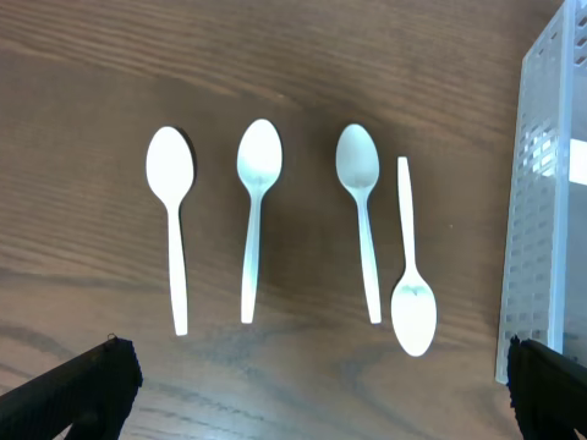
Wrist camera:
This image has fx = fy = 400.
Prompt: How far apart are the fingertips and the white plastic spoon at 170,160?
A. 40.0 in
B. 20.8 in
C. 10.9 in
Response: C

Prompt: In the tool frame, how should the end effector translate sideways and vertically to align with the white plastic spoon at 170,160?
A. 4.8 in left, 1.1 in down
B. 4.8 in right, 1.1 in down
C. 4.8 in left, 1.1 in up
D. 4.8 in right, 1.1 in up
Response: A

